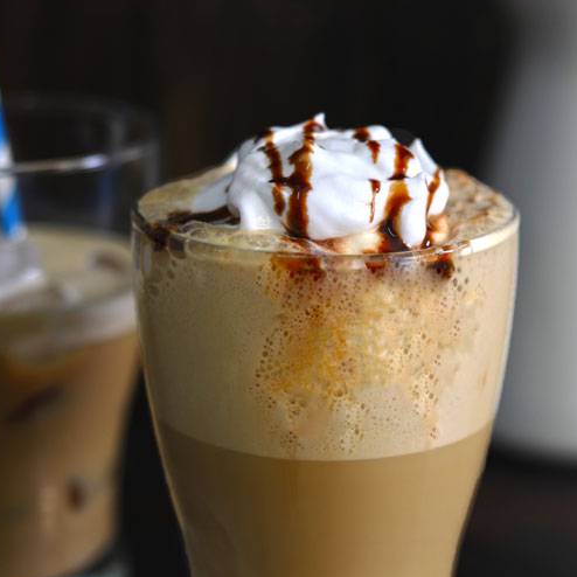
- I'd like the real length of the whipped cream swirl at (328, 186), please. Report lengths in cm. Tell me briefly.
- around 5.1 cm
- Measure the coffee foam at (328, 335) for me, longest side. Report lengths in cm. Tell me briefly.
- Around 7.5 cm long.
